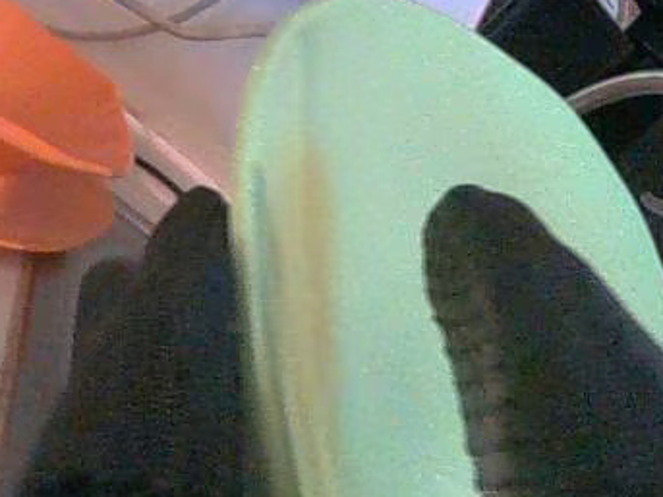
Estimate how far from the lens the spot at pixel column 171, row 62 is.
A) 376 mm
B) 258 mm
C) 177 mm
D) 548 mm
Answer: D
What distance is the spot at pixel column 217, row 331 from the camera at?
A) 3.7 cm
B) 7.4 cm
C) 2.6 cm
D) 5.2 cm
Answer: B
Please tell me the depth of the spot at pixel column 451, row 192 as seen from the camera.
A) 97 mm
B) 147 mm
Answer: A
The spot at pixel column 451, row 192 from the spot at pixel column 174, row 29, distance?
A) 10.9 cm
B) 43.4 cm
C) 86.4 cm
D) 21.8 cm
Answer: B
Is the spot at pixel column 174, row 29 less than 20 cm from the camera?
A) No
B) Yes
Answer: A
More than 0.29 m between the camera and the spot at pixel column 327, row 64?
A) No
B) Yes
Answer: A
